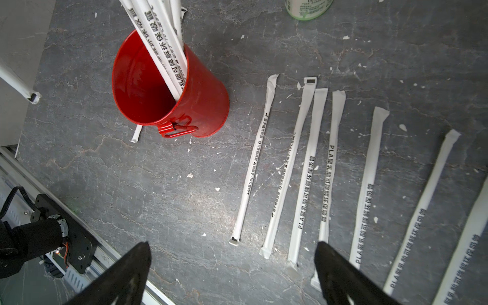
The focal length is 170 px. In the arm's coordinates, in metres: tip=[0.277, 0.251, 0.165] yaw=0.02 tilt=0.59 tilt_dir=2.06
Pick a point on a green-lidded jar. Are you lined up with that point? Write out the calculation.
Green-lidded jar: at (302, 11)
Spot straight below the gripper: (267, 197)
Gap right in the image ≈ 0.047 m
Gap up in the image ≈ 0.224 m
Image right, in the arm's axes = (cos(yaw), sin(yaw)) = (cos(0.02), sin(0.02)) = (1.000, 0.020)
Image up, in the arm's axes = (-sin(yaw), cos(yaw)) = (-0.020, 1.000)
Move = gap right × image right + gap up × image up = 0.047 × (1.000, 0.020) + 0.224 × (-0.020, 1.000) = (0.043, 0.225) m
Goal = tip + move = (0.277, 0.251) + (0.043, 0.225) = (0.320, 0.476) m
Distance to move = √(0.043² + 0.225²) = 0.229 m
Lined up (within 0.02 m)? 0.229 ≥ 0.02, so no
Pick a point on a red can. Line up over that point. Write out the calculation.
Red can: at (146, 103)
Spot straight below the gripper: (267, 197)
Gap right in the image ≈ -0.140 m
Gap up in the image ≈ 0.114 m
Image right, in the arm's axes = (cos(yaw), sin(yaw)) = (cos(0.02), sin(0.02)) = (1.000, 0.020)
Image up, in the arm's axes = (-sin(yaw), cos(yaw)) = (-0.020, 1.000)
Move = gap right × image right + gap up × image up = -0.140 × (1.000, 0.020) + 0.114 × (-0.020, 1.000) = (-0.142, 0.111) m
Goal = tip + move = (0.277, 0.251) + (-0.142, 0.111) = (0.135, 0.362) m
Distance to move = √((-0.142)² + 0.111²) = 0.180 m
Lined up already (within 0.02 m)? 0.180 ≥ 0.02, so no
